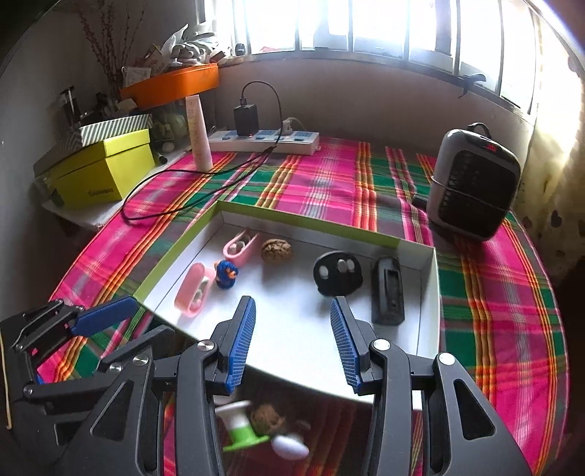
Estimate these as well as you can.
**If the photo were a map with north at the top, would the walnut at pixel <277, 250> be south of the white power strip?**
yes

**If the robot turns its camera a little to the left, does the yellow box at pixel <108, 179> move toward the middle of the view?**
yes

**Scanning the photo bottom row first and moving up, which gets encountered earlier, the walnut or the white power strip?**
the walnut

